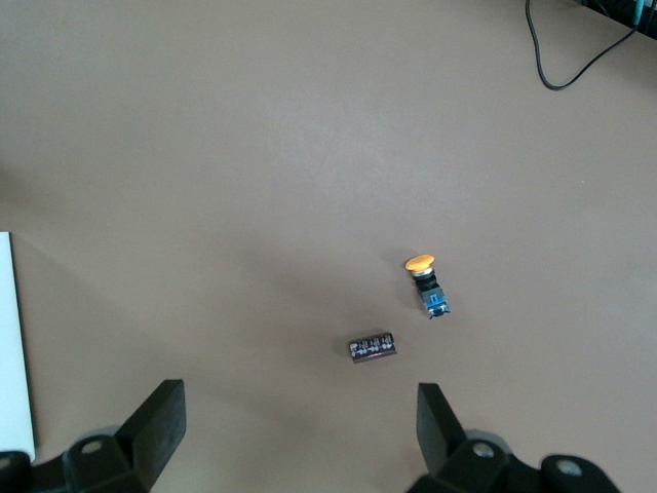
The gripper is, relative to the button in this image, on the left.
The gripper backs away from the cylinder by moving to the left.
